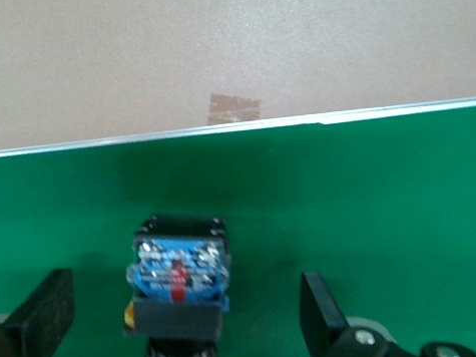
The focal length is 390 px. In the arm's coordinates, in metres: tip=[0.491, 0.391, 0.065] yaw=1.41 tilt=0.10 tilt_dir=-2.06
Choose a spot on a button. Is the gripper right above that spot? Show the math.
Button: pixel (179, 273)
Where the gripper would land: (190, 281)
Offset right in the picture ≈ 0.001 m
Offset up in the picture ≈ 0.014 m
Picture right, in the arm's axes = (cos(yaw), sin(yaw)) = (cos(1.41), sin(1.41)) = (0.160, 0.987)
Picture up, in the arm's axes = (-sin(yaw), cos(yaw)) = (-0.987, 0.160)
Move = offset right * picture right + offset up * picture up = 0.001 * (0.160, 0.987) + 0.014 * (-0.987, 0.160) = (-0.014, 0.003) m
Target = tip + move = (0.491, 0.391) + (-0.014, 0.003) = (0.477, 0.394) m
Length of the move = sqrt((-0.014)^2 + 0.003^2) = 0.014 m
Lined up (within 0.02 m)? 0.014 < 0.02, so yes
